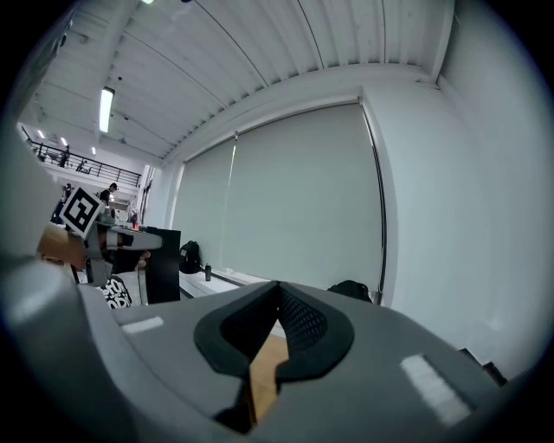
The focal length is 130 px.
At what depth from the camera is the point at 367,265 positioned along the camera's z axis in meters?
0.922

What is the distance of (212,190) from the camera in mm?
1836

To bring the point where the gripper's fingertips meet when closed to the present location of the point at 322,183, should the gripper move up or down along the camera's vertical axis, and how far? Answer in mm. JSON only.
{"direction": "up", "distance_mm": 379}

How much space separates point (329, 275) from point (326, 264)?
102mm

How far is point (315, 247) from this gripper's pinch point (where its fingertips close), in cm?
107.9

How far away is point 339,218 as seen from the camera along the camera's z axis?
105.9 centimetres

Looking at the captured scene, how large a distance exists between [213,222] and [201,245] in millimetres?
455

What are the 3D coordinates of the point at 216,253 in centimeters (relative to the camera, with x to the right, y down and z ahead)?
(-84.9, 46.4, 164.6)

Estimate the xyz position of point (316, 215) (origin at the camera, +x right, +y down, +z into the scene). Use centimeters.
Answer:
(33.4, -3.6, 114.5)

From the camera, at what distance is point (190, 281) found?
154.8 cm

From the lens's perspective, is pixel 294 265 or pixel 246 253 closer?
pixel 294 265

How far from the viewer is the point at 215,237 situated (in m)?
1.690

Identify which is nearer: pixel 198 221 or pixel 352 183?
pixel 352 183

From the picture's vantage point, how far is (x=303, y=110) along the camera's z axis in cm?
129.4

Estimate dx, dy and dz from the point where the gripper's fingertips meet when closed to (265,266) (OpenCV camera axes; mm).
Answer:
(-137, 434, 1192)

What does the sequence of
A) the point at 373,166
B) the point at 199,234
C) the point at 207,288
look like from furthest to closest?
the point at 199,234
the point at 207,288
the point at 373,166

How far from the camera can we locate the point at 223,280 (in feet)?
5.305

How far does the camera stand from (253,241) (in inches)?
54.89

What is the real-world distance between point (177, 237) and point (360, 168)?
2.023 meters

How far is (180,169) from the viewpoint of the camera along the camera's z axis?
2.504 metres

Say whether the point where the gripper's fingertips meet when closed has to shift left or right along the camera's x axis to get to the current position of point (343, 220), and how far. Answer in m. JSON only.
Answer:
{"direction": "right", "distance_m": 0.552}

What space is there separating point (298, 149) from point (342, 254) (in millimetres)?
1135

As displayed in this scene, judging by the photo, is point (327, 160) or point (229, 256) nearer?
point (327, 160)

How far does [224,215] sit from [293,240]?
997mm

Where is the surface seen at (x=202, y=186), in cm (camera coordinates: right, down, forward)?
(-128.4, -55.0, 198.3)

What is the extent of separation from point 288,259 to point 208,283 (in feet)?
3.750

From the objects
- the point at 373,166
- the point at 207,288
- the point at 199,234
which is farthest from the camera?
the point at 199,234
